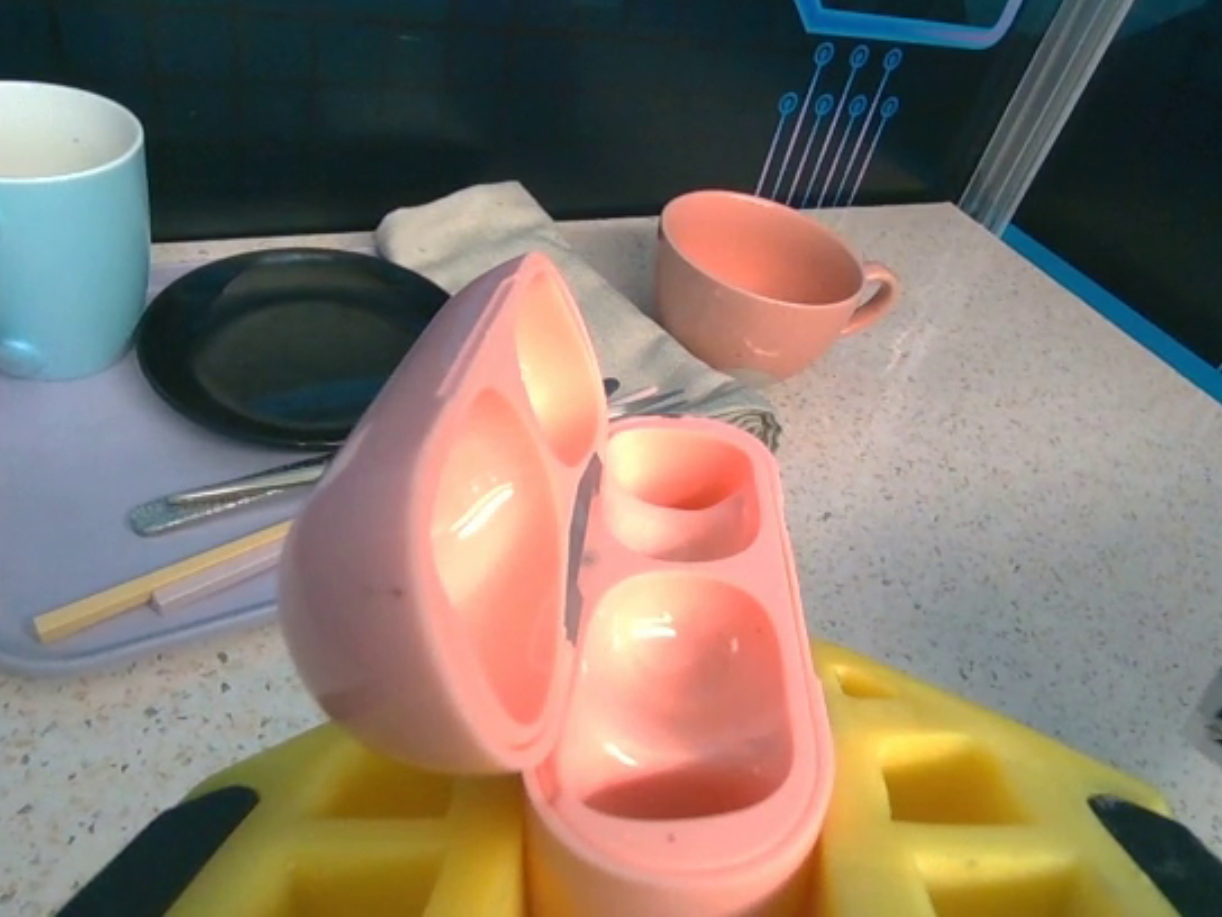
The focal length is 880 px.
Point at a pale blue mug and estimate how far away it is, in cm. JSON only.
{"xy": [43, 221], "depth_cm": 31.9}
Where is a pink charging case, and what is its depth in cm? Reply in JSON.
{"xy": [537, 589], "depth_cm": 6.9}
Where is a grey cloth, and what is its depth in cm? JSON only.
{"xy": [454, 237], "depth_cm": 49.7}
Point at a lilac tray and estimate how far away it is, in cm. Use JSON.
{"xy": [50, 461], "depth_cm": 34.2}
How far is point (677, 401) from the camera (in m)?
0.43
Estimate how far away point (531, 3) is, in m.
0.50
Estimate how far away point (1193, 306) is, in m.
0.71
